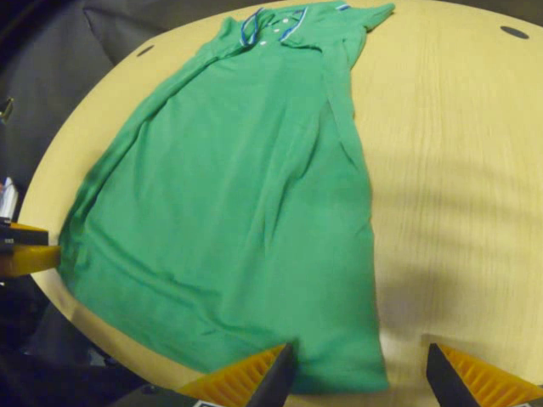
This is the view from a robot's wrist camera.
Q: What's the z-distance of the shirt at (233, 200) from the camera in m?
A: 0.20
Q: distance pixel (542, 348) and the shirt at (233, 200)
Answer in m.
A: 0.25
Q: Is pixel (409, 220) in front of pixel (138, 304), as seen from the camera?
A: Yes
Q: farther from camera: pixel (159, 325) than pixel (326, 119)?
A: No
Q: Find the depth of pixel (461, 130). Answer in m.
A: 0.17
